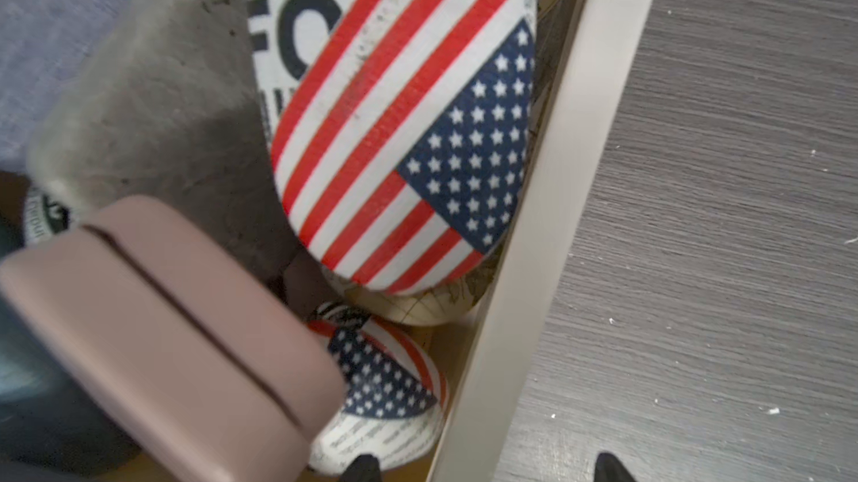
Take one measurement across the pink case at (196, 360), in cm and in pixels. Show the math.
True size ≈ 6.5 cm
Opposite edges: (62, 233), (305, 463)
Size in pixels = √((305 − 62)² + (463 − 233)²) = 335 px
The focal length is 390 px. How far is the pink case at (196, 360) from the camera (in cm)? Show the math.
Depth = focal length × true size / size in pixels = 390 × 6.5 / 335 = 7.6 cm
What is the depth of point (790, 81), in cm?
23.5
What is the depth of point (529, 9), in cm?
7.7
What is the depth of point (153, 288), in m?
0.079
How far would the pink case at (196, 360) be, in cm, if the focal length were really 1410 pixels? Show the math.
Depth = focal length × true size / size in pixels = 1410 × 6.5 / 335 = 27.4 cm
